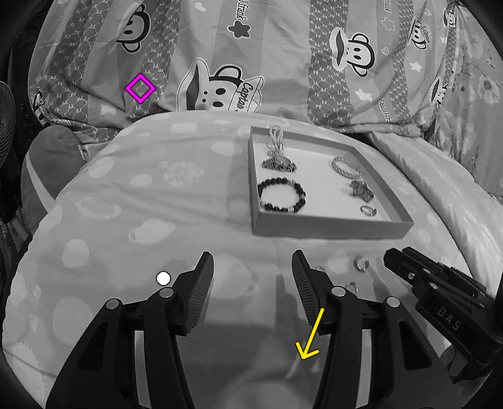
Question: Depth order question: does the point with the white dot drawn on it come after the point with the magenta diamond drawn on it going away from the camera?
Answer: No

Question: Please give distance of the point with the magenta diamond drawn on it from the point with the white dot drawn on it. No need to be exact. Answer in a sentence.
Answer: distance from the point with the magenta diamond drawn on it to the point with the white dot drawn on it is roughly 515 mm

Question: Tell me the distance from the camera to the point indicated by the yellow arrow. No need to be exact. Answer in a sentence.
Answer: The camera is separated from the point indicated by the yellow arrow by 99 mm.

